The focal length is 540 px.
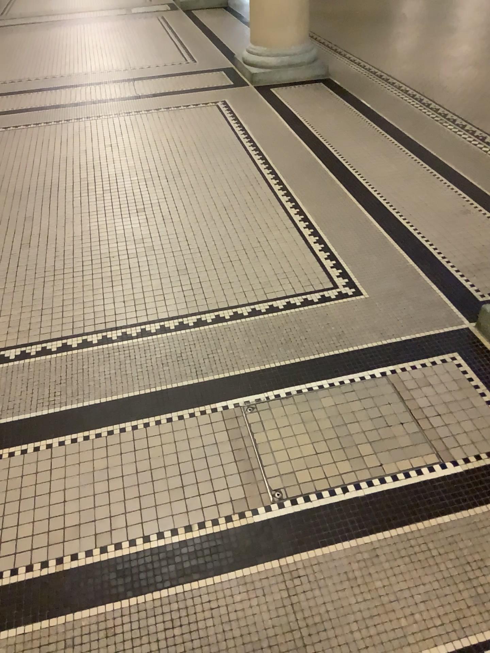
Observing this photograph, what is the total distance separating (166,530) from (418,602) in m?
0.70

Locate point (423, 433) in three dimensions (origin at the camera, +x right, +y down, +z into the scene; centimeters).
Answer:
(59, 37, 177)

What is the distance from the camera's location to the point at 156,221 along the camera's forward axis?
9.83 feet

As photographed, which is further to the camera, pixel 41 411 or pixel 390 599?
pixel 41 411

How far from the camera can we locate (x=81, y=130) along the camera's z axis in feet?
14.0

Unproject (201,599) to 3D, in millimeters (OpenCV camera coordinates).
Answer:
(-107, 711, 1371)

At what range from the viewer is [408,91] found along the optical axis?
15.3ft

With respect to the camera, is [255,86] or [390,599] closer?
[390,599]

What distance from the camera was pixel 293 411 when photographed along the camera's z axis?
188cm

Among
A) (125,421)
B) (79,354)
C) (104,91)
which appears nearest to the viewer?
(125,421)

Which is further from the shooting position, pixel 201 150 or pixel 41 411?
pixel 201 150

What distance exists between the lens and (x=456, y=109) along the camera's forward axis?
4215 mm

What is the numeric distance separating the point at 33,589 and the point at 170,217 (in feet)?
6.78

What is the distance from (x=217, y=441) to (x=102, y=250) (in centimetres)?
141

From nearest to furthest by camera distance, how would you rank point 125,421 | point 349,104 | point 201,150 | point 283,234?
point 125,421
point 283,234
point 201,150
point 349,104

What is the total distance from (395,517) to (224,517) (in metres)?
0.49

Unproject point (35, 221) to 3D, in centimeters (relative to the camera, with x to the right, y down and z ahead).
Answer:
(-119, -56, 308)

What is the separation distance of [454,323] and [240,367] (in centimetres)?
89

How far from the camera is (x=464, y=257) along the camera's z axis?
8.36 ft

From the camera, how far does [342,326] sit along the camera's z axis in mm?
2223

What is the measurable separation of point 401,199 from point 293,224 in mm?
672

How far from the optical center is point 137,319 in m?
2.33

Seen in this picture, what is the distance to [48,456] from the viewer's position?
1.76 meters
